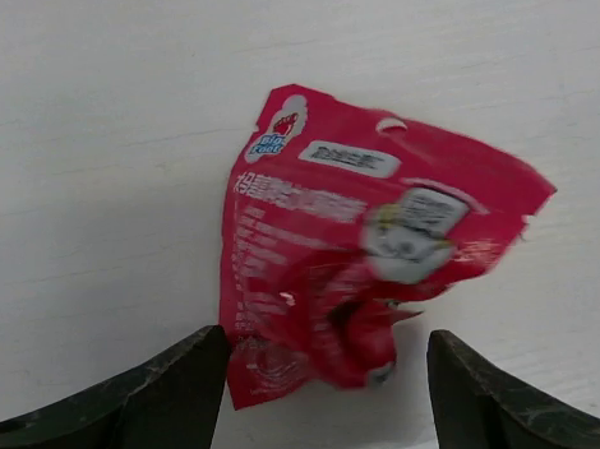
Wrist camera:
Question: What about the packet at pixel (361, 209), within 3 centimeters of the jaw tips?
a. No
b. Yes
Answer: a

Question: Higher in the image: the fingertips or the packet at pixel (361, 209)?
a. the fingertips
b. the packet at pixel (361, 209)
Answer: b

